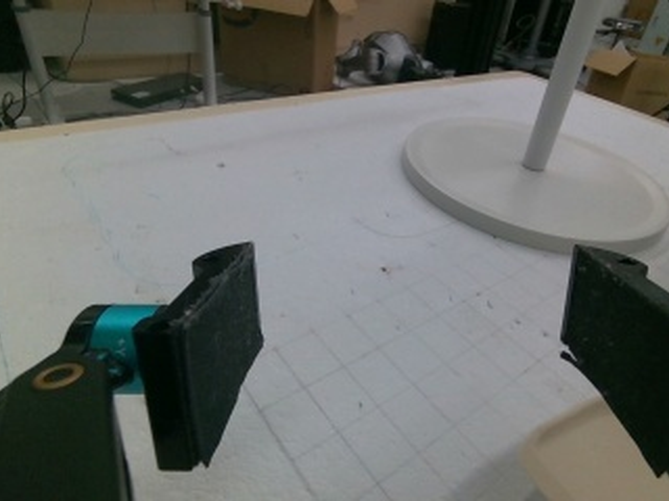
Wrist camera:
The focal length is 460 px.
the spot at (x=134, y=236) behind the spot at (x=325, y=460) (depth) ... 0.097 m
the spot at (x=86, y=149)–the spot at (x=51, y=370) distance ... 0.317 m
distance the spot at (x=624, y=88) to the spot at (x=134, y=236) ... 2.944 m
